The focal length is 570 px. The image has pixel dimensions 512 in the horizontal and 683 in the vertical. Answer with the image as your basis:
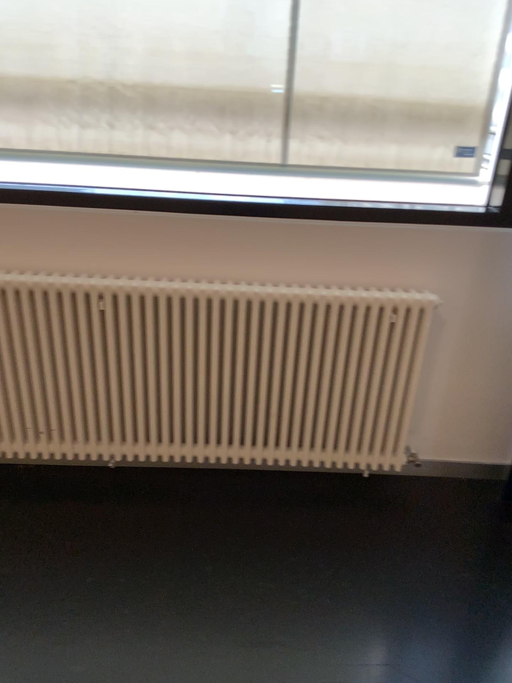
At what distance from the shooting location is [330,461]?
2.31 m

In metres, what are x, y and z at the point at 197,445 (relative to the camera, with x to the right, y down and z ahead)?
(-0.23, 0.44, 2.23)

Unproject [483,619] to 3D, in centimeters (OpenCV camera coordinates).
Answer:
(72, 90, 179)

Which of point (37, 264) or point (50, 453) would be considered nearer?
point (37, 264)

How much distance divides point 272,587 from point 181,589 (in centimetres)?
29

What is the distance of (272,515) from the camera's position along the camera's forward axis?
2146mm

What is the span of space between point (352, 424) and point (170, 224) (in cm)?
105

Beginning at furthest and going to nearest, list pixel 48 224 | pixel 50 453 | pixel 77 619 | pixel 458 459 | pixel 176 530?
pixel 458 459 > pixel 50 453 > pixel 176 530 > pixel 48 224 > pixel 77 619

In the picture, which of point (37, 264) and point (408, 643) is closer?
point (408, 643)

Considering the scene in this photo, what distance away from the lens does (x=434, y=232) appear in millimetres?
2018

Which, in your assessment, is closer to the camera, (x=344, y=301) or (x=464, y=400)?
(x=344, y=301)

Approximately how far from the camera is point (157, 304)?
2.00m

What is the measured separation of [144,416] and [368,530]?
0.95 metres

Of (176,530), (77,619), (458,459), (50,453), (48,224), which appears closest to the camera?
(77,619)

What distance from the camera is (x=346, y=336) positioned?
2098 millimetres

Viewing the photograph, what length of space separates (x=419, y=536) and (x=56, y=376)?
57.5 inches

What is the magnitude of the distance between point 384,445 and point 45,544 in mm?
1342

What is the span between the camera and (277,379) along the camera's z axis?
2.16 meters

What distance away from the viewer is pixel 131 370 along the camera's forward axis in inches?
82.8

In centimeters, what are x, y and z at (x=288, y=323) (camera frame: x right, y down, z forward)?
(12, -4, 204)

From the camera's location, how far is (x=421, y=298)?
206 cm

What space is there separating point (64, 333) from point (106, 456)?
21.2 inches

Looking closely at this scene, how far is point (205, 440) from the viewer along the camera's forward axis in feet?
7.32
